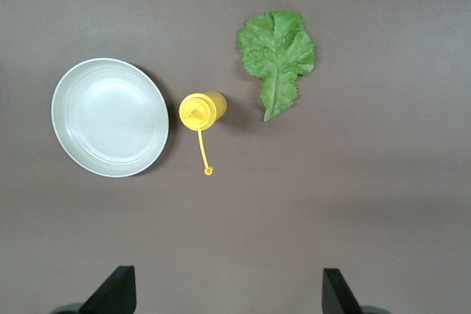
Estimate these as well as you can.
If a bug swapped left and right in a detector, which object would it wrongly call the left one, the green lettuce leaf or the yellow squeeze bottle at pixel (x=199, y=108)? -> the green lettuce leaf
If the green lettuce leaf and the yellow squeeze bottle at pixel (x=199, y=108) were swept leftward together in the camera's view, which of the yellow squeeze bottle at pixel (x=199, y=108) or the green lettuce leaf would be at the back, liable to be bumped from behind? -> the green lettuce leaf
